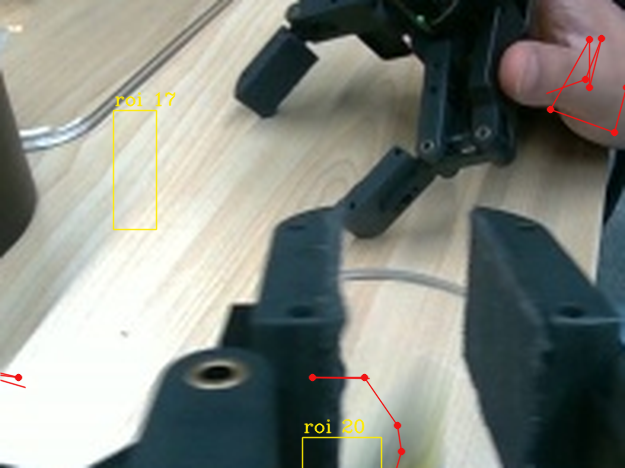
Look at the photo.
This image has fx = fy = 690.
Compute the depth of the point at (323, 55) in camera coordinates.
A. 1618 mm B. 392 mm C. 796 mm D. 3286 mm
B. 392 mm
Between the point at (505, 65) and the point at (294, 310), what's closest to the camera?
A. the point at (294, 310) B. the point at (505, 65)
A. the point at (294, 310)
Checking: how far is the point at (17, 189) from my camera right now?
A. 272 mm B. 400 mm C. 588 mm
A. 272 mm
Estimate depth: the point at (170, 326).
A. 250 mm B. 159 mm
A. 250 mm
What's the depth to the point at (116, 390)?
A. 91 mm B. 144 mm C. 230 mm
C. 230 mm
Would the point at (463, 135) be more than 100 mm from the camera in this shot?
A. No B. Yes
B. Yes
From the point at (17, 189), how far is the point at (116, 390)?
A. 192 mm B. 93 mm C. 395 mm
B. 93 mm
